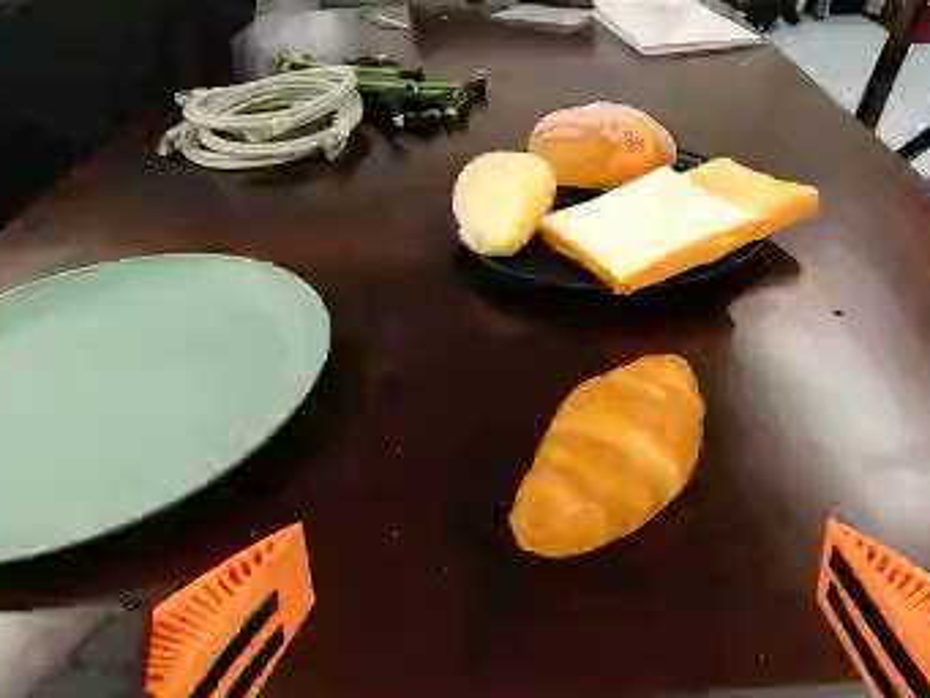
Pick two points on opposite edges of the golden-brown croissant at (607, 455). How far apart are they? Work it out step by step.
Actual size: about 6.6 cm
Opposite edges: (549, 426), (678, 491)
Size in pixels = sqrt((678 - 549)^2 + (491 - 426)^2) = 144 px
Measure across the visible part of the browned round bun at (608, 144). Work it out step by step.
Actual size: about 12.1 cm
Opposite edges: (527, 144), (672, 144)
Size in pixels = 672 - 527 = 145 px
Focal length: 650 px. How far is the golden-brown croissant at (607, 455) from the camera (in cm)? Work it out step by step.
Depth = focal length * actual size / size in pixels = 650 * 6.6 / 144 = 29.8 cm
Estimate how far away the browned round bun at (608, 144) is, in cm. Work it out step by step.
Depth = focal length * actual size / size in pixels = 650 * 12.1 / 145 = 54.2 cm
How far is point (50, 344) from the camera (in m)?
0.40
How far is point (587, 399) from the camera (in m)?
0.31
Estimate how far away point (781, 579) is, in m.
0.28
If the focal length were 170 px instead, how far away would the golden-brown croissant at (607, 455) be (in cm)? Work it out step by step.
Depth = focal length * actual size / size in pixels = 170 * 6.6 / 144 = 7.8 cm
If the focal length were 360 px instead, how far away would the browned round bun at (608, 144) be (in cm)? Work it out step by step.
Depth = focal length * actual size / size in pixels = 360 * 12.1 / 145 = 30.0 cm
